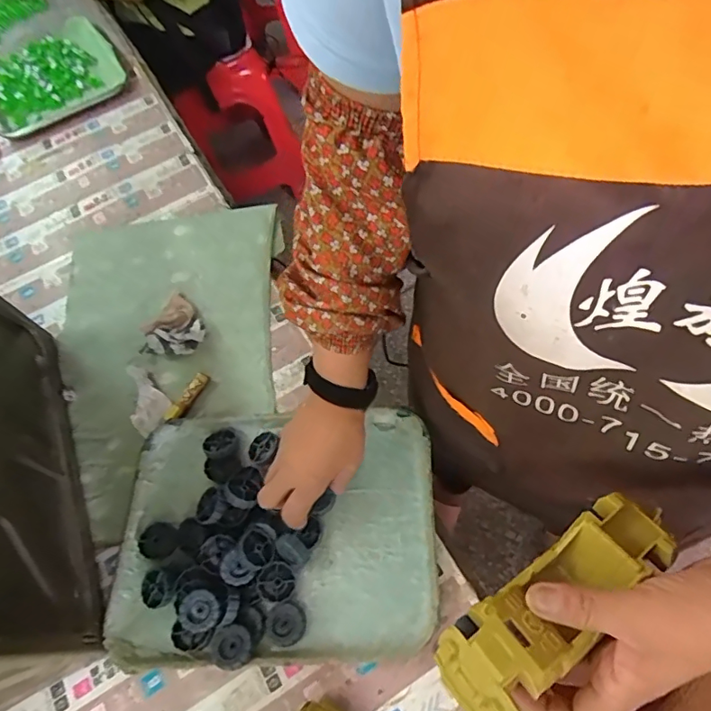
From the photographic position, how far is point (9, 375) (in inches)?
23.64

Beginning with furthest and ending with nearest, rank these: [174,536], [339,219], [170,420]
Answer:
[170,420] > [174,536] > [339,219]

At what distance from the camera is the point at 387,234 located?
39.9cm

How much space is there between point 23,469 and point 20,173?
1.782ft

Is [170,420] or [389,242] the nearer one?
[389,242]

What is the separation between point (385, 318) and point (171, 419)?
12.87 inches

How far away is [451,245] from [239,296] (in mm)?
522

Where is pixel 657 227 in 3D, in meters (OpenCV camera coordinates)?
(0.118, -0.050, 0.190)

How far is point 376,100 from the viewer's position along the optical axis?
1.066ft

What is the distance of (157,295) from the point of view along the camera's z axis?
2.496ft

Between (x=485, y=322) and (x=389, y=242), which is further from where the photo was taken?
(x=389, y=242)

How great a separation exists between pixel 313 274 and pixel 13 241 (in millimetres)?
609

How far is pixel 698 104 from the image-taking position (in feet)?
0.502

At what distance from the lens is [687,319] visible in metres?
0.216

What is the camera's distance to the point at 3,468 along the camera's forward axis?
1.688ft

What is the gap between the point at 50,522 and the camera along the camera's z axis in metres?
0.549

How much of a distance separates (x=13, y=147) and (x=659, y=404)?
1000 millimetres

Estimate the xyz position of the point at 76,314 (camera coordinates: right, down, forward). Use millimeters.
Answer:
(-381, -57, 738)

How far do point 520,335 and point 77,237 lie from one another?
0.739m

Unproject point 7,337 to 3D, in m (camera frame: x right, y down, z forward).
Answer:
(-0.405, -0.021, 0.637)

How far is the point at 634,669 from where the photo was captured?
258 mm

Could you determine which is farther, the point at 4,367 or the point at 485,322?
the point at 4,367

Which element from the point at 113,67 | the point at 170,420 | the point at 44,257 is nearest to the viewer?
the point at 170,420
